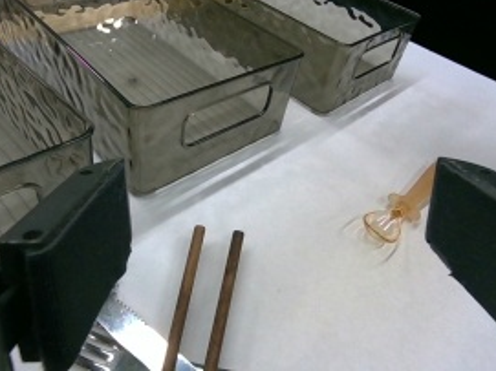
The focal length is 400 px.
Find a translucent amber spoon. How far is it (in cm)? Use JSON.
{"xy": [381, 220], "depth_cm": 29.6}
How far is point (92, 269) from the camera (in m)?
0.076
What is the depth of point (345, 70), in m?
0.362
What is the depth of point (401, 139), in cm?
37.9
